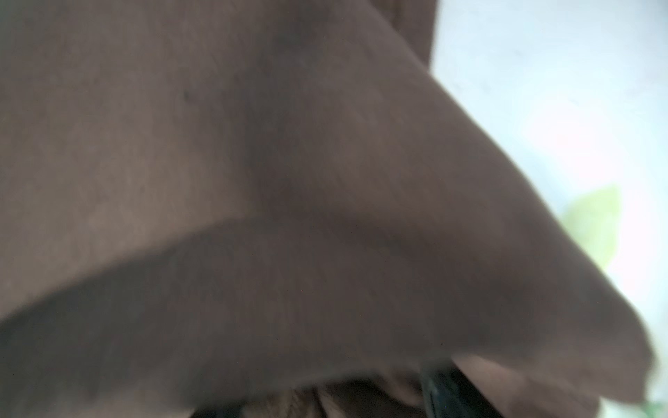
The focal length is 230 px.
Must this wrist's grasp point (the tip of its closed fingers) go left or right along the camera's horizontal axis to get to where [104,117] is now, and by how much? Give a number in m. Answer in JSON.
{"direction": "left", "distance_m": 0.071}

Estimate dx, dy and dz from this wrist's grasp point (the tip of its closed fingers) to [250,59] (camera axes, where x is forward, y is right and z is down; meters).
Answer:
(-0.023, -0.026, -0.095)

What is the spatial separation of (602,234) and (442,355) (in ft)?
0.26

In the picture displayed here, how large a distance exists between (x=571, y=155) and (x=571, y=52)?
0.03 metres

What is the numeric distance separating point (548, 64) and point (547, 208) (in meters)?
0.04

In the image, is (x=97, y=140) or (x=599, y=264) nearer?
(x=97, y=140)

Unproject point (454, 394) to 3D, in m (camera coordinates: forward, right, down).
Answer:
(0.066, 0.033, 0.047)

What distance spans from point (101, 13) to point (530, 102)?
0.440 feet

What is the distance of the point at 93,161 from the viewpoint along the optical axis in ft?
0.24

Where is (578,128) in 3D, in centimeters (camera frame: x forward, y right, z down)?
(8.1, 8.4, -2.8)

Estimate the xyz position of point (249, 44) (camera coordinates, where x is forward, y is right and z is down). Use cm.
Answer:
(7.1, -2.6, -4.8)

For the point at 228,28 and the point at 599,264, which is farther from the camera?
the point at 599,264

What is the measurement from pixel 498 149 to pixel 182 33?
104mm

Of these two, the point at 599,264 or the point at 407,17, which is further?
the point at 599,264

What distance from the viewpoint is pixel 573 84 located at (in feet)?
0.26

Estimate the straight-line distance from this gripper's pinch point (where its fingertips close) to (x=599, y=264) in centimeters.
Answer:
11.2

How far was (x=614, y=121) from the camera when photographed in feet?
0.26

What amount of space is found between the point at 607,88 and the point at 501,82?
35mm

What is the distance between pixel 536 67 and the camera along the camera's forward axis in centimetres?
7.7

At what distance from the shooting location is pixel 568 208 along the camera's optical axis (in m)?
0.09

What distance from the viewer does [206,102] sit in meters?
0.07

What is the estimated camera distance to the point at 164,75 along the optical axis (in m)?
0.07

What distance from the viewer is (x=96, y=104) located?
7.1 centimetres

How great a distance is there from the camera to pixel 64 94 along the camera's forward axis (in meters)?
0.07
